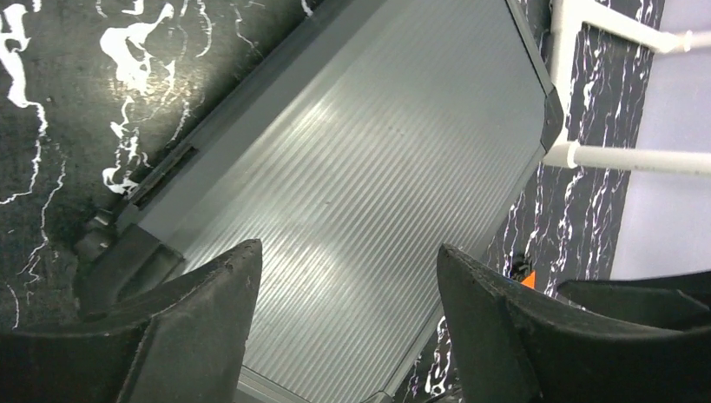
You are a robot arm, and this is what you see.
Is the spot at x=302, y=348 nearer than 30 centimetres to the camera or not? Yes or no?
yes
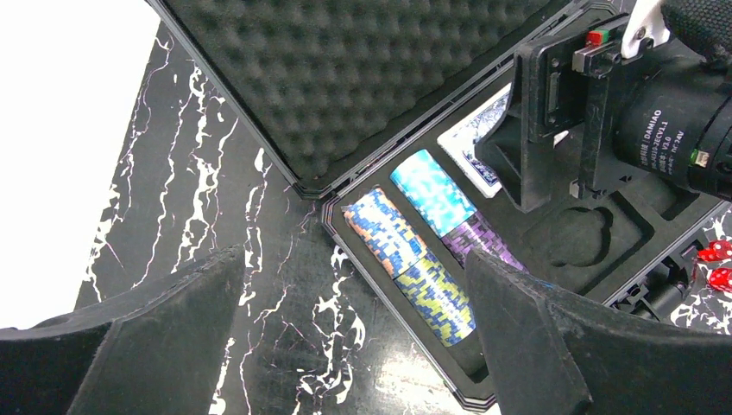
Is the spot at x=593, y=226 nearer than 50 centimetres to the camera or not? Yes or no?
yes
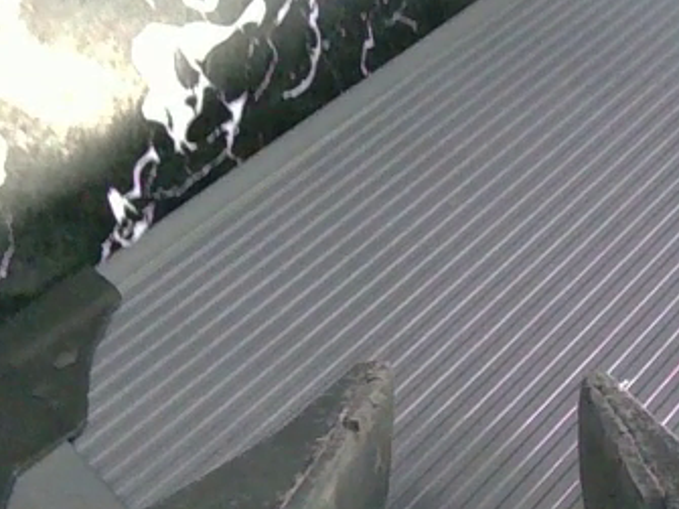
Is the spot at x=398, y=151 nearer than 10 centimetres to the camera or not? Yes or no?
no
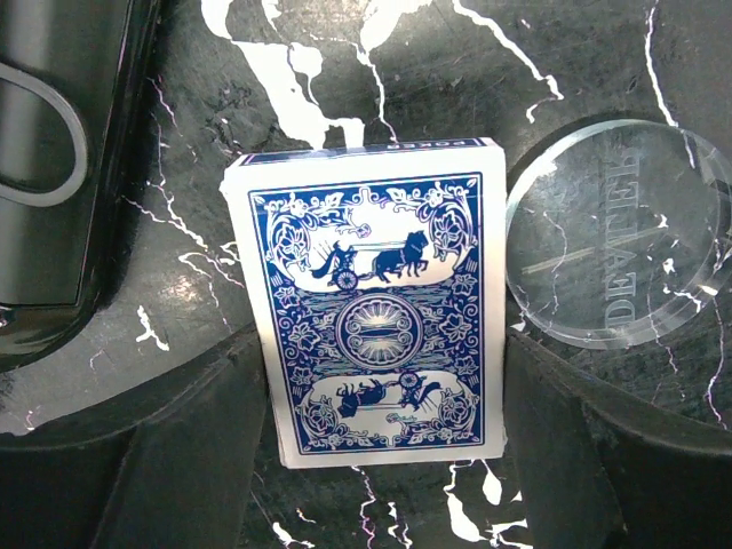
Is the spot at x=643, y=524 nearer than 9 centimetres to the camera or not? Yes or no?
yes
